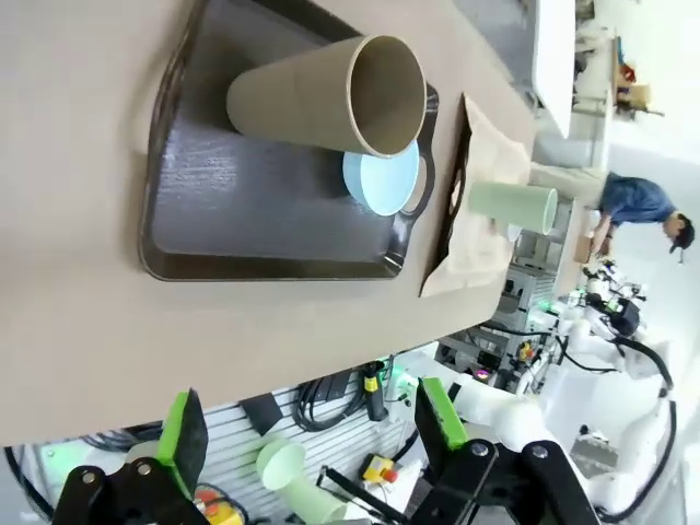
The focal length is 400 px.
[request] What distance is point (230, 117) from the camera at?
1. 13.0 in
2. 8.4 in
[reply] 1. 13.0 in
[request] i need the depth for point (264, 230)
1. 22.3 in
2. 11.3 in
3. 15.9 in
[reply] 3. 15.9 in
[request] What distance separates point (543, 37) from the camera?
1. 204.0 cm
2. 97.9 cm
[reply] 2. 97.9 cm
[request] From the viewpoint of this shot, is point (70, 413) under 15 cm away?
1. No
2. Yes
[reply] 1. No
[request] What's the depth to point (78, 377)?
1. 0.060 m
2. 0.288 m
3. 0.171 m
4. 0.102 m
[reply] 2. 0.288 m
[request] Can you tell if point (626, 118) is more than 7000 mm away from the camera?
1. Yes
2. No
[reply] 2. No
